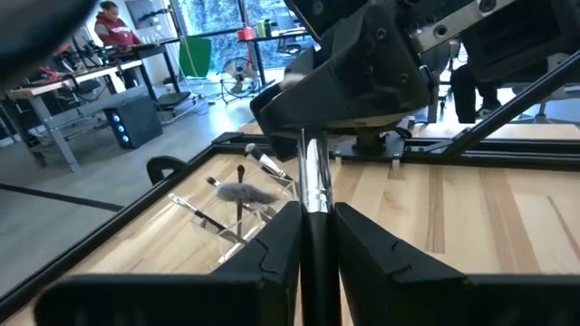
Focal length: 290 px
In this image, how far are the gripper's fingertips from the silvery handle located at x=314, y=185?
13 millimeters
